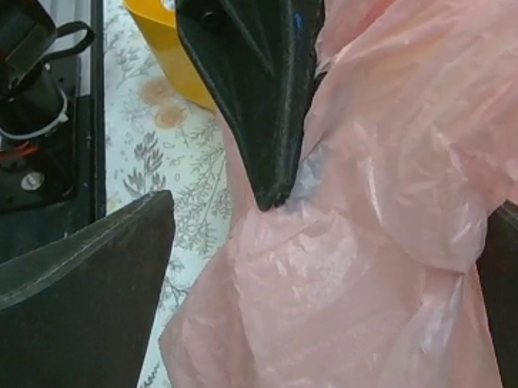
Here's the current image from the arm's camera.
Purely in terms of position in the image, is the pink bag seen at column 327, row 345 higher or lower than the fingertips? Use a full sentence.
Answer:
The pink bag seen at column 327, row 345 is lower in the image.
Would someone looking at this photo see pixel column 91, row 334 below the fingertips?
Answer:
Yes.
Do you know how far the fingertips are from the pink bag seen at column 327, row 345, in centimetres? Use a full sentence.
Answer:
The distance separating the pink bag seen at column 327, row 345 from the fingertips is 3.6cm.
